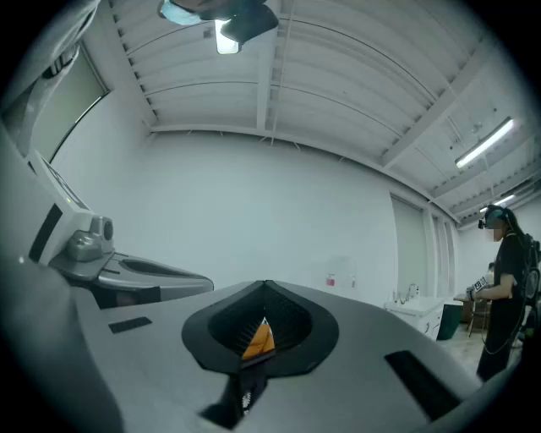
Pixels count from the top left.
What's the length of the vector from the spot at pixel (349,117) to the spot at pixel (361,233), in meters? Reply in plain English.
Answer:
About 1.42 metres.
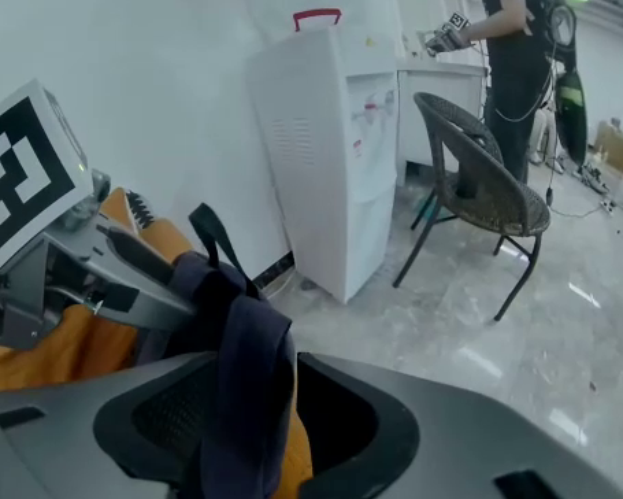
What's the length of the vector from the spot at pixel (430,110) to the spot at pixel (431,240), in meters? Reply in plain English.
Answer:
About 0.72 metres.
